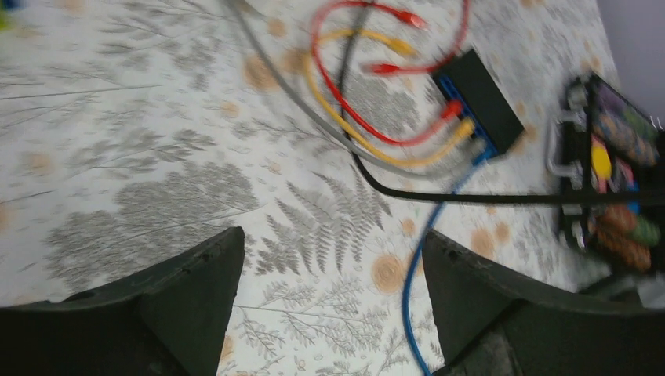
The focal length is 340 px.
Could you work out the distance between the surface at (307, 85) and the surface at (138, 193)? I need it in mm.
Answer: 188 mm
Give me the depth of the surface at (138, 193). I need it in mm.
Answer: 264 mm
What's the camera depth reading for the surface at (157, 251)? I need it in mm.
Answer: 263 mm
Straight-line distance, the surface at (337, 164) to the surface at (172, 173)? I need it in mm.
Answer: 154 mm
